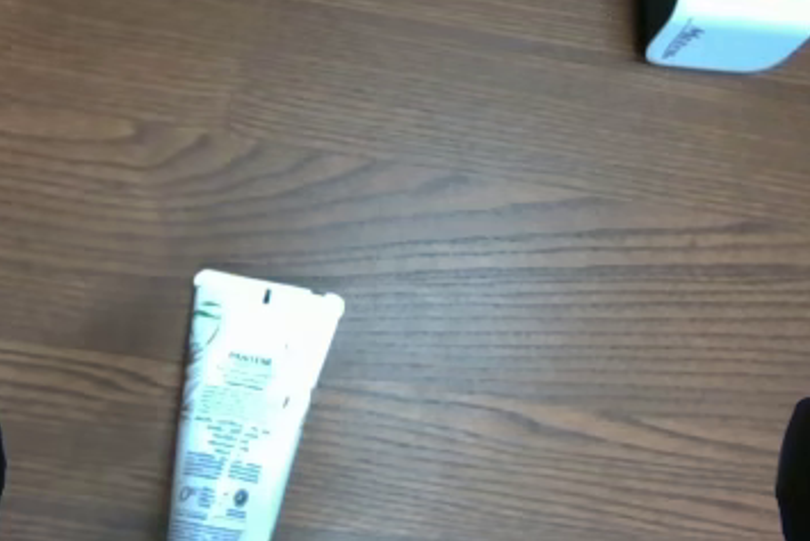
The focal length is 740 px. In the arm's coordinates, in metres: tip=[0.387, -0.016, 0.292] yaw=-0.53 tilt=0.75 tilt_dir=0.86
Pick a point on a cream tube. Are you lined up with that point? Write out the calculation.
Cream tube: pixel (263, 327)
Where the gripper would land if lowered vertically: (285, 401)
Offset right in the image ≈ -0.012 m
Offset up in the image ≈ 0.035 m
Image right, in the arm's axes = (cos(yaw), sin(yaw)) = (cos(-0.53), sin(-0.53)) = (0.863, -0.506)
Image up, in the arm's axes = (-sin(yaw), cos(yaw)) = (0.506, 0.863)
Move = offset right * image right + offset up * image up = -0.012 * (0.863, -0.506) + 0.035 * (0.506, 0.863) = (0.007, 0.036) m
Goal = tip + move = (0.387, -0.016) + (0.007, 0.036) = (0.394, 0.020) m
Distance to move = sqrt(0.007^2 + 0.036^2) = 0.037 m
Lined up (within 0.02 m)? 0.037 >= 0.02, so no
